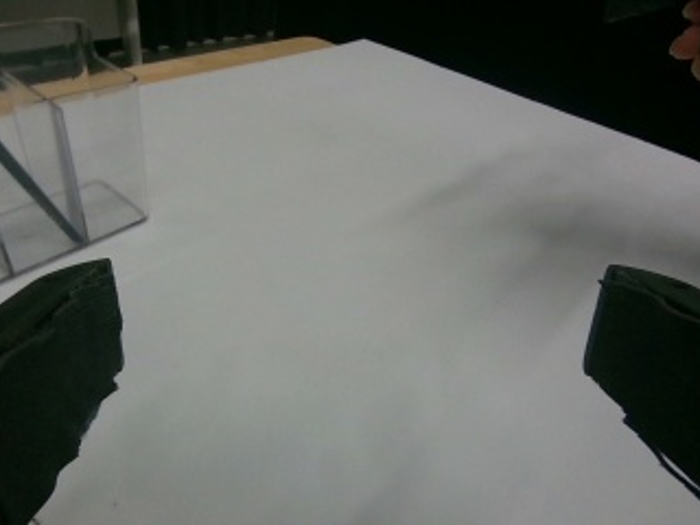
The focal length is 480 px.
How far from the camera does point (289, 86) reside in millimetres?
489

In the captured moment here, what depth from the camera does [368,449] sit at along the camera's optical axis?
0.649ft

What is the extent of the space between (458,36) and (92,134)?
3.681 feet

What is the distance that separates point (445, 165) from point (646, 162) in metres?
0.224

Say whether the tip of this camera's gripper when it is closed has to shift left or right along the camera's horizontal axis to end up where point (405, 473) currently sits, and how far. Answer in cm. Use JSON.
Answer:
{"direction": "right", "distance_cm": 2.3}

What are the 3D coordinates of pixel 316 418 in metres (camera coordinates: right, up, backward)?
(-0.015, -0.067, -0.204)

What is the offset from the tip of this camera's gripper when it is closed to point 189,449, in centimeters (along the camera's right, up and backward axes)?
(-6.3, -6.6, -6.7)

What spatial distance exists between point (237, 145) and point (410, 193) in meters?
0.142

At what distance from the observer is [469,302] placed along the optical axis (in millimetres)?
281

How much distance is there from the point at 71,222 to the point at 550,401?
0.260 meters

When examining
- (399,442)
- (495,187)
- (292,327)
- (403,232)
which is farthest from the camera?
(495,187)

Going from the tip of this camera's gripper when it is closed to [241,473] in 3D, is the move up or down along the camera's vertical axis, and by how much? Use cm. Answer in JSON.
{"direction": "down", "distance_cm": 7.4}

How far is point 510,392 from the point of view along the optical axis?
236 mm

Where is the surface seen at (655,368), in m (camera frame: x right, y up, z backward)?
(0.048, -0.017, -0.079)

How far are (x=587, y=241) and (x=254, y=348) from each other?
0.260 m

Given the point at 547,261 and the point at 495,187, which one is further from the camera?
the point at 495,187

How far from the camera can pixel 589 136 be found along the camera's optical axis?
0.520m

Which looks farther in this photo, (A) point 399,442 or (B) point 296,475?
(A) point 399,442

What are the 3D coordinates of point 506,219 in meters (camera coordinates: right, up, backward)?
(0.114, 0.031, -0.360)

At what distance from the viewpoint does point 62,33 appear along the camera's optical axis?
237 mm

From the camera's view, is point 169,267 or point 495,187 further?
point 495,187

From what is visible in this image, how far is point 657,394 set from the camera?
79mm

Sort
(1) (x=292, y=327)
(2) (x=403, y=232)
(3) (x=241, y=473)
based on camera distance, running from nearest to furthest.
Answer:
(3) (x=241, y=473)
(1) (x=292, y=327)
(2) (x=403, y=232)

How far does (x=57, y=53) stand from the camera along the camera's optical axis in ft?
0.782

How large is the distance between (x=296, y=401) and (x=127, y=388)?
2.86 inches

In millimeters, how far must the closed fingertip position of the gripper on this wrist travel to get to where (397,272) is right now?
178

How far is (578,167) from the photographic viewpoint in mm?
456
